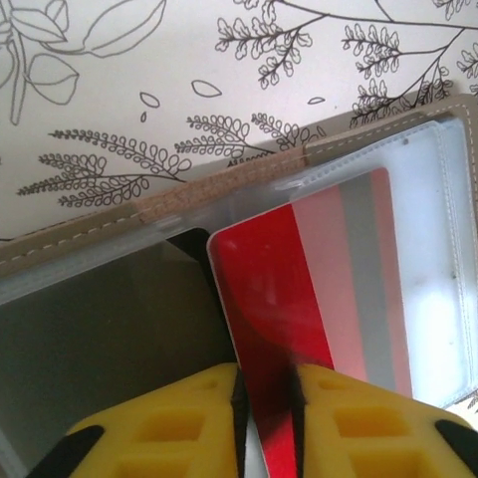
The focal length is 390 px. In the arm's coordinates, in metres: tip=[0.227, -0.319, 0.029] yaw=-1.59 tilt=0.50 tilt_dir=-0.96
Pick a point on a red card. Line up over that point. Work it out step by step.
Red card: at (303, 284)
Going straight down, the gripper lands at: (268, 381)
Gap right in the picture ≈ 0.008 m
Gap up in the picture ≈ 0.024 m
Picture right, in the arm's axes = (cos(yaw), sin(yaw)) = (cos(-1.59), sin(-1.59)) = (-0.019, -1.000)
Picture up, in the arm's axes = (-sin(yaw), cos(yaw)) = (1.000, -0.019)
Move = gap right × picture right + gap up × picture up = 0.008 × (-0.019, -1.000) + 0.024 × (1.000, -0.019) = (0.024, -0.008) m
New position = tip + move = (0.227, -0.319) + (0.024, -0.008) = (0.251, -0.327) m
Distance to move = √(0.024² + (-0.008)²) = 0.025 m
Lined up already (within 0.02 m)? 0.025 ≥ 0.02, so no
